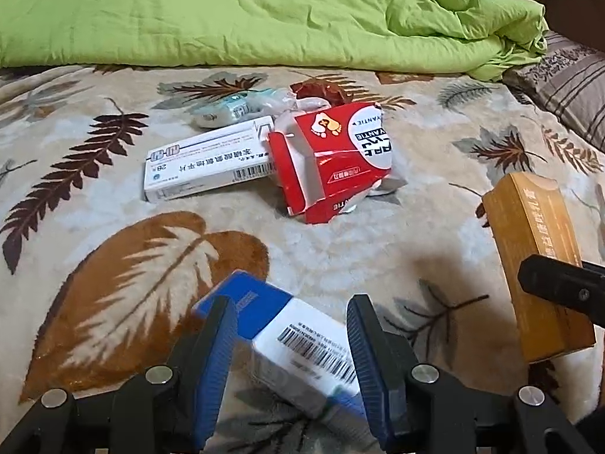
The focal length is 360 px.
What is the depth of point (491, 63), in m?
0.612
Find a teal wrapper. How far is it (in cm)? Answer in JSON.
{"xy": [229, 109], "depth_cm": 32.2}
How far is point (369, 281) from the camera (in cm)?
22.2
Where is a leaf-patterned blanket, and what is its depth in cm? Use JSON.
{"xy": [59, 203], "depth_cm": 24.0}
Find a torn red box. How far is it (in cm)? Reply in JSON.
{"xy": [335, 162], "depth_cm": 25.4}
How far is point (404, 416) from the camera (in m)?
0.068
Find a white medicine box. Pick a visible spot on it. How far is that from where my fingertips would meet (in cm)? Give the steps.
Where the fingertips would meet: pixel (292, 306), depth ≈ 13.1 cm
White medicine box: pixel (206, 167), depth ≈ 26.6 cm
Ahead = object depth − fingertip depth = 26.6 − 13.1 = 13.5 cm
Right of the fingertips ≈ -6.5 cm
Down from the fingertips ≈ -6.8 cm
Distance = √(ahead² + right² + down²) = √(13.5² + (-6.5)² + (-6.8)²) = 16.5 cm
